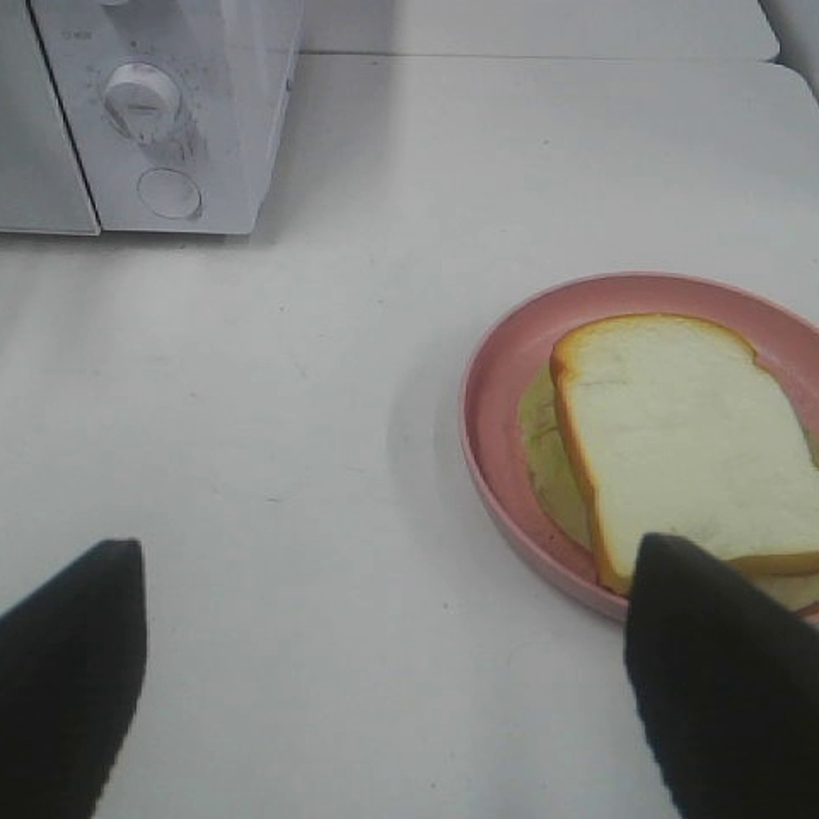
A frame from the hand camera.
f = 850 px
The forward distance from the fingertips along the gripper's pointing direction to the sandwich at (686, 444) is 23.4 centimeters.
